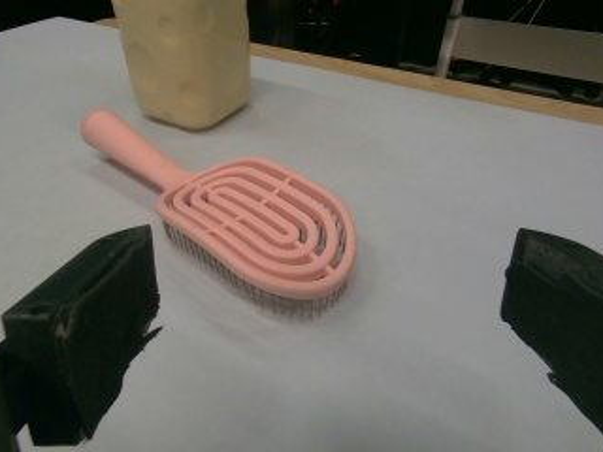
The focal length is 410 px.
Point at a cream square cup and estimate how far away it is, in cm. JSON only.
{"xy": [183, 59], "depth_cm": 30.0}
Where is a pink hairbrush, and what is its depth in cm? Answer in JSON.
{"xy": [253, 230], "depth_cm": 21.1}
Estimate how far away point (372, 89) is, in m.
0.419
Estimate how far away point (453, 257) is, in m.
0.234
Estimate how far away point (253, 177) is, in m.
0.239
